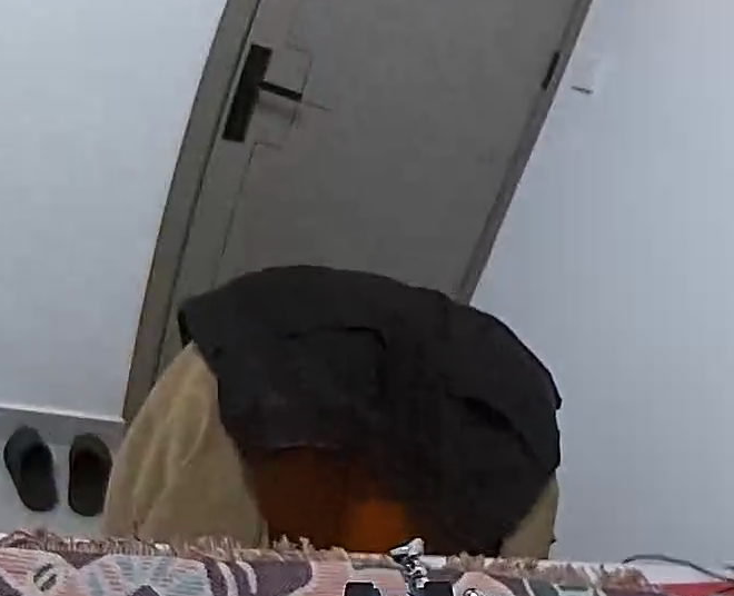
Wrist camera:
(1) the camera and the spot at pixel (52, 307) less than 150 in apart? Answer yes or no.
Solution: Yes
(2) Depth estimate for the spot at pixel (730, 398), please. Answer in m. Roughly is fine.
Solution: That's 1.11 m.
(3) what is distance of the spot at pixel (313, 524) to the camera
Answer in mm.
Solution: Estimated at 816 mm.
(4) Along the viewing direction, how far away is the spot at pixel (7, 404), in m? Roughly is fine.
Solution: 1.65 m.
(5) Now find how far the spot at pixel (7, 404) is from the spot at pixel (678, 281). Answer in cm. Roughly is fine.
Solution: Roughly 167 cm.
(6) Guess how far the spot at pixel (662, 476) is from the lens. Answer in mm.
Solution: About 1213 mm from the camera.
